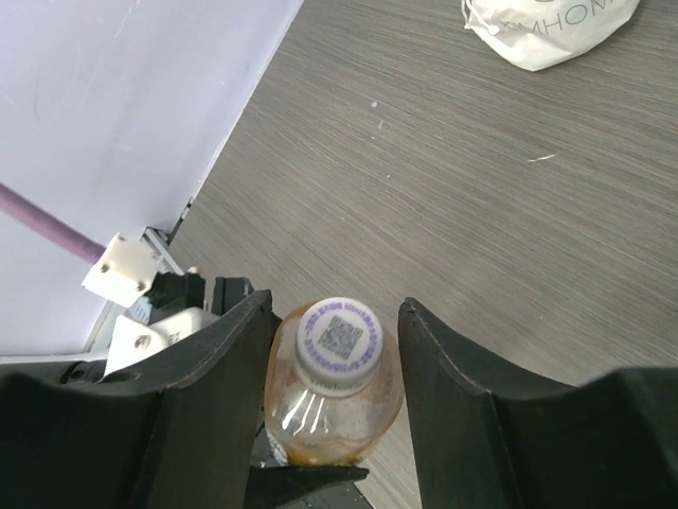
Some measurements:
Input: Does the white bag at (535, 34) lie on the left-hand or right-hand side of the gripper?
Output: right
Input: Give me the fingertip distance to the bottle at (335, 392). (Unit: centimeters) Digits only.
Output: 3
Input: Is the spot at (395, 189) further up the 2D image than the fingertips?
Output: yes
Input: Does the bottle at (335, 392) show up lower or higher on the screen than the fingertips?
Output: lower
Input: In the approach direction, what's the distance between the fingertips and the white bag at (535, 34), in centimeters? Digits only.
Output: 29
